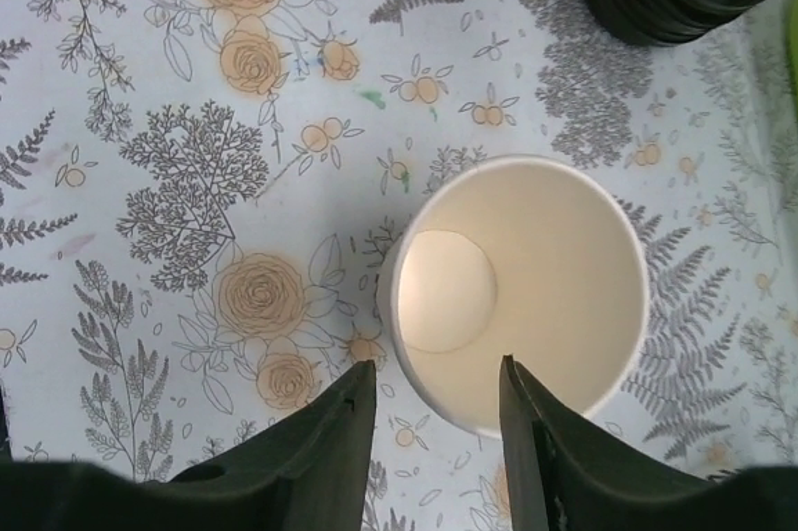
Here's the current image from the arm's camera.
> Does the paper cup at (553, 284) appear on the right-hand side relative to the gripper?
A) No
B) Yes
B
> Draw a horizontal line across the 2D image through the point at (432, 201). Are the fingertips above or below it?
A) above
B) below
B
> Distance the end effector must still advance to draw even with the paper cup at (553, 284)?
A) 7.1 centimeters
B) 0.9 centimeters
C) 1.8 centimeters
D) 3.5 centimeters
A
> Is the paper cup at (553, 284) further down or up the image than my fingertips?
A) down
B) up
B
